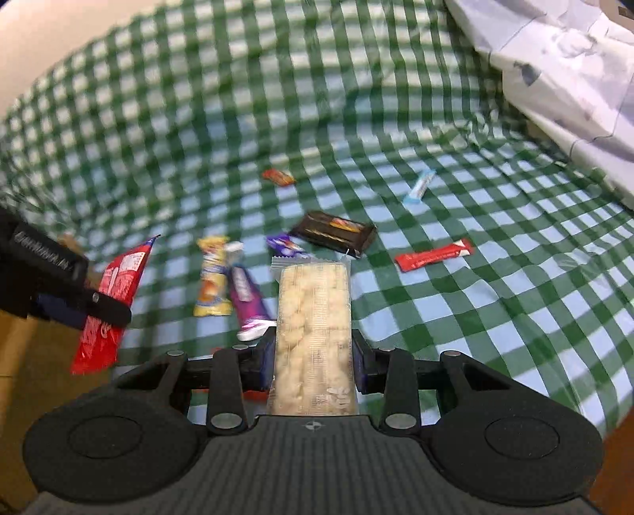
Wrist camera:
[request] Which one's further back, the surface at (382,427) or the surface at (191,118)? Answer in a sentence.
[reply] Between the surface at (382,427) and the surface at (191,118), the one lying at greater depth is the surface at (191,118).
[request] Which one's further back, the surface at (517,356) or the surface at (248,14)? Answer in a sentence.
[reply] Between the surface at (517,356) and the surface at (248,14), the one lying at greater depth is the surface at (248,14).
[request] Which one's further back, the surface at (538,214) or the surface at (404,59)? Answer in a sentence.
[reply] Between the surface at (538,214) and the surface at (404,59), the one lying at greater depth is the surface at (404,59).
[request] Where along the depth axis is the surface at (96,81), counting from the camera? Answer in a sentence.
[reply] The camera is separated from the surface at (96,81) by 402 mm.
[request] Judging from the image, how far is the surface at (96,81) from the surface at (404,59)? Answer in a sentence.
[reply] The distance separating the surface at (96,81) and the surface at (404,59) is roughly 657 mm.
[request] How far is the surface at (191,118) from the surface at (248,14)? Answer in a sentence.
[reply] The distance separating the surface at (191,118) and the surface at (248,14) is roughly 244 mm.
